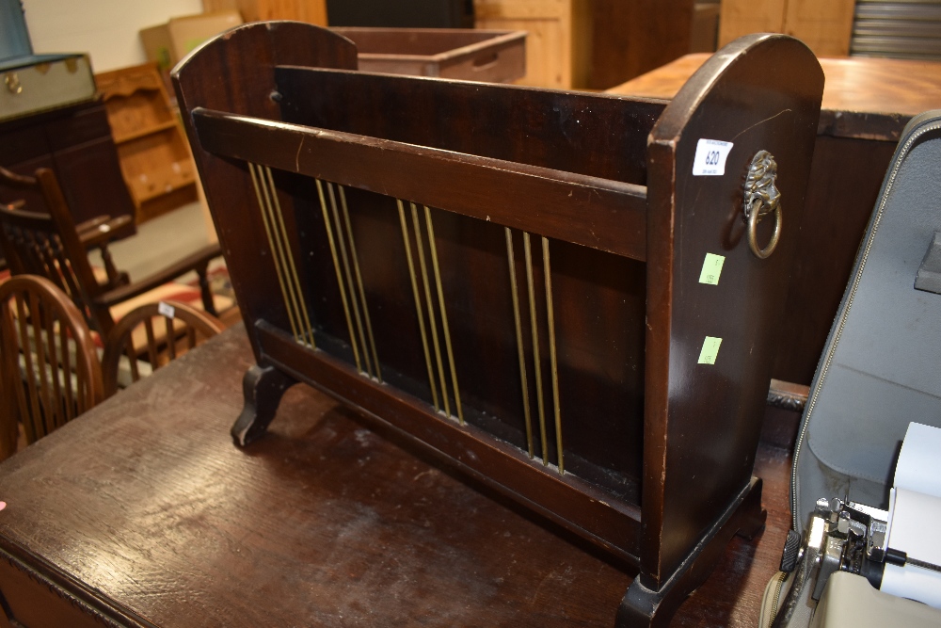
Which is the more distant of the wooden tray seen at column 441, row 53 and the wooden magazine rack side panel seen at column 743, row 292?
Comparing how far the wooden tray seen at column 441, row 53 and the wooden magazine rack side panel seen at column 743, row 292 are from the camera, the farther is the wooden tray.
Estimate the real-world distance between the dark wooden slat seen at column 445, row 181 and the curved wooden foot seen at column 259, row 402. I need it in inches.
The estimated distance from the curved wooden foot seen at column 259, row 402 to the dark wooden slat seen at column 445, row 181 is 16.4 in.
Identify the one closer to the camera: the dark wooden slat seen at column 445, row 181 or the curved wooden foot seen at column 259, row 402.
The dark wooden slat seen at column 445, row 181 and the curved wooden foot seen at column 259, row 402 differ in depth, and the closer of them is the dark wooden slat.
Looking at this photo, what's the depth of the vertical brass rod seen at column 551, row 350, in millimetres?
The vertical brass rod seen at column 551, row 350 sits 776 mm from the camera.
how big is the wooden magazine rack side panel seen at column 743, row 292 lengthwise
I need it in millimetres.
The length of the wooden magazine rack side panel seen at column 743, row 292 is about 373 mm.
